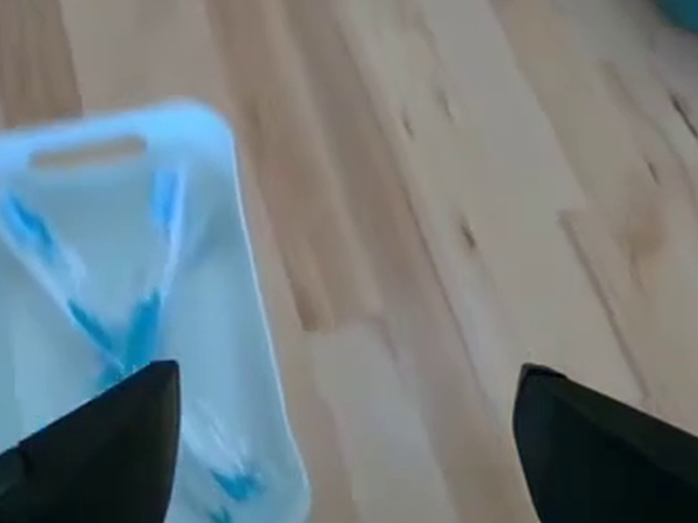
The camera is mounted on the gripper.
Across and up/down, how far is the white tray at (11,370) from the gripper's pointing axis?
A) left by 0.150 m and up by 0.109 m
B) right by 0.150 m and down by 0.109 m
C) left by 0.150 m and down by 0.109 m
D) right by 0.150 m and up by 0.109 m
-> C
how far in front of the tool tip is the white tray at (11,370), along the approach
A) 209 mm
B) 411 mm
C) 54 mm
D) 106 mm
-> A
